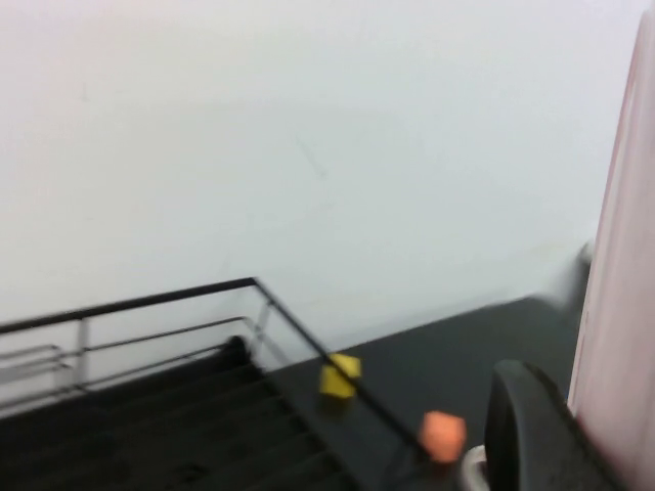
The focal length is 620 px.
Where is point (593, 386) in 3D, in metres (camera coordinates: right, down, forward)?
(0.045, 0.022, 0.104)

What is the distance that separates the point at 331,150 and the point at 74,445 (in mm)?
422

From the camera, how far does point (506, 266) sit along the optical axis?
109.7cm

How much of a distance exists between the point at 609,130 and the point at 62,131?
0.891 metres

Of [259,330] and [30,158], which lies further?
[259,330]

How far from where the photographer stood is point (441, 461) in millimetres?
752

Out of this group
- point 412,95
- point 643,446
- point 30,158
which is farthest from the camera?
point 412,95

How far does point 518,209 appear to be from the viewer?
3.364ft

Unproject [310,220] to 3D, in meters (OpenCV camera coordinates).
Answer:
(-0.016, -0.041, 0.762)

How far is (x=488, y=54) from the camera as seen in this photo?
79.1cm

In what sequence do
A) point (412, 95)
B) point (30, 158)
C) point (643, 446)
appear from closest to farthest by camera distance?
point (643, 446) → point (30, 158) → point (412, 95)

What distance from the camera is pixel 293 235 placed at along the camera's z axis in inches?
29.85

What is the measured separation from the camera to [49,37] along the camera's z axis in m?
0.488

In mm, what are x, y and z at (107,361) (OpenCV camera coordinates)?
(-242, 121, 699)

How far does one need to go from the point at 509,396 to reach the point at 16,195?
20.98 inches

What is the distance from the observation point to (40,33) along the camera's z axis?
1.584ft

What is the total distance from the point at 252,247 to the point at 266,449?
0.231 meters

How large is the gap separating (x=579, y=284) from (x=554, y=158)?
1.431 ft

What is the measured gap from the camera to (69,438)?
0.646 metres

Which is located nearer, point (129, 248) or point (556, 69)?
point (129, 248)

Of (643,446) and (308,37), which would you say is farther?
(308,37)

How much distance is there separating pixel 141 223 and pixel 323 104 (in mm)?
234

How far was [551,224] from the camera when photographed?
112.0cm
